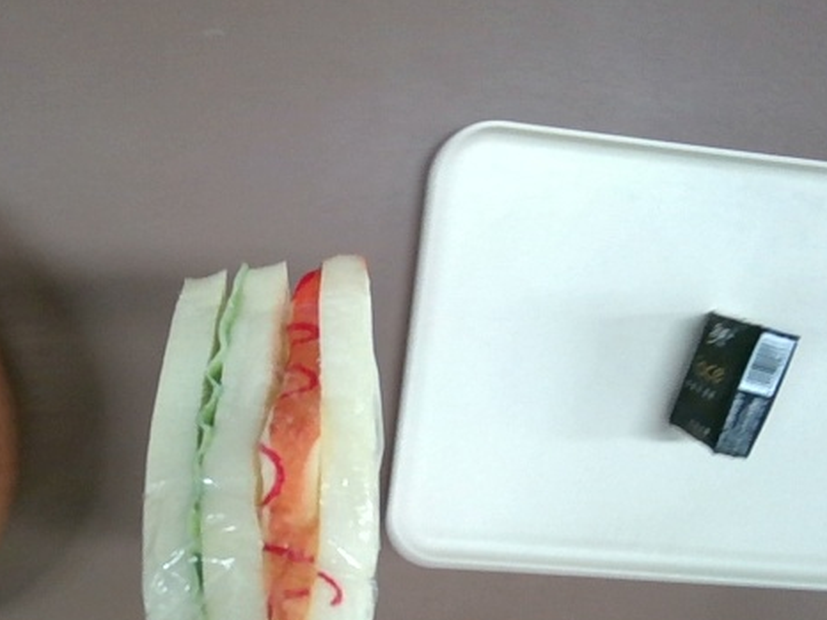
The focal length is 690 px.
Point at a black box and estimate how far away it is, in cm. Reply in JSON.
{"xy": [742, 359], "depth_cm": 36.4}
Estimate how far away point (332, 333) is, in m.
0.15
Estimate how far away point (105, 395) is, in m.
0.41
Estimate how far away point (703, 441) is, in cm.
38.4
